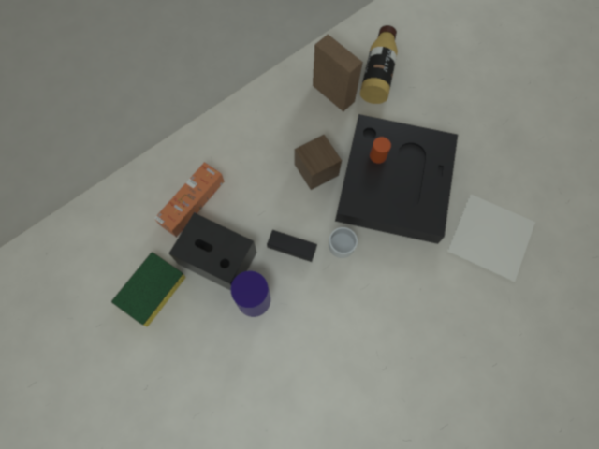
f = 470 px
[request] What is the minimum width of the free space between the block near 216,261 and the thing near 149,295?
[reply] 0.8 centimeters
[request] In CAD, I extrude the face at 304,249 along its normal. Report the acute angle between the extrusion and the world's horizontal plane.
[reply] 90 deg
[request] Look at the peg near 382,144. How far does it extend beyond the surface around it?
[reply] 3.3 centimeters
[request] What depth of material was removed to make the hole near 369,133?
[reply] 0.7 centimeters
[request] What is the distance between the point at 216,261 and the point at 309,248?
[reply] 13.3 centimeters
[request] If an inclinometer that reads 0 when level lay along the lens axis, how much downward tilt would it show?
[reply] 70 deg
